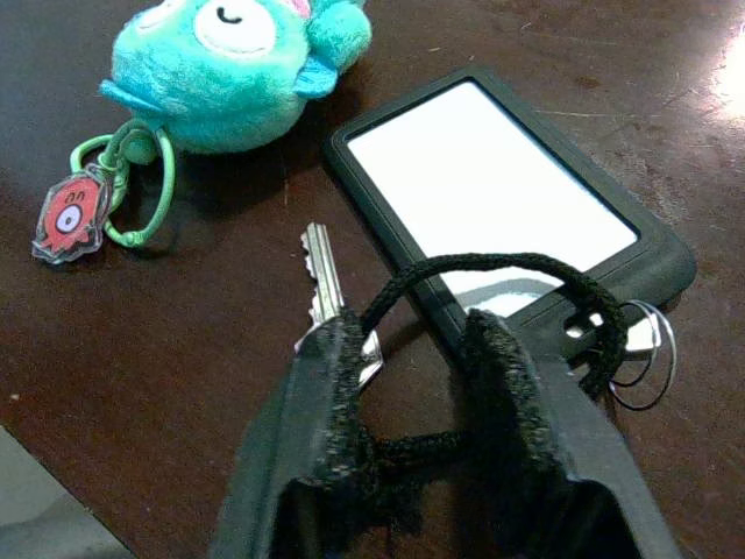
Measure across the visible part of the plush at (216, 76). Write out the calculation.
Actual size ≈ 6.9 cm
Opposite edges: (112, 76), (338, 76)
Apparent size = 338 − 112 = 226 px
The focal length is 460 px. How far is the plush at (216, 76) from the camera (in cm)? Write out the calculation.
Distance = focal length × actual size ÷ apparent size = 460 × 6.9 ÷ 226 = 14.0 cm
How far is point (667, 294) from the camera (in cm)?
11.4
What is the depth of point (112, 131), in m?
0.182
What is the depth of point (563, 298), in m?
0.114
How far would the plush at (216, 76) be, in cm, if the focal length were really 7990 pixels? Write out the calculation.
Distance = focal length × actual size ÷ apparent size = 7990 × 6.9 ÷ 226 = 243.9 cm
